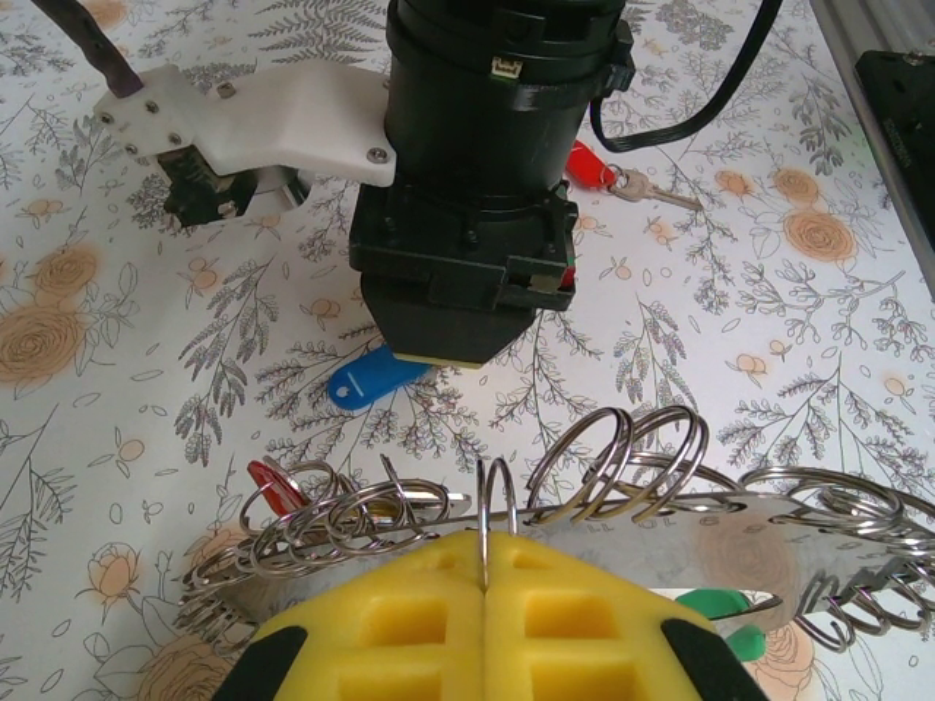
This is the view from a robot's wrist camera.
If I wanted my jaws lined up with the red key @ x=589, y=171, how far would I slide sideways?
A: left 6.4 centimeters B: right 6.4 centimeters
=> B: right 6.4 centimeters
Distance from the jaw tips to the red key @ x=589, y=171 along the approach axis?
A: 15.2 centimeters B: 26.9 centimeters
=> B: 26.9 centimeters
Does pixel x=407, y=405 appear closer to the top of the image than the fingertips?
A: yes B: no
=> A: yes
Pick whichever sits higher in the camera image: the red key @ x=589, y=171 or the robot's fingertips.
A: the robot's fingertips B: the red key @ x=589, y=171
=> B: the red key @ x=589, y=171
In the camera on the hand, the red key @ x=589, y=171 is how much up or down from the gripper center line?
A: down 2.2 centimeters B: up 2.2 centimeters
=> B: up 2.2 centimeters
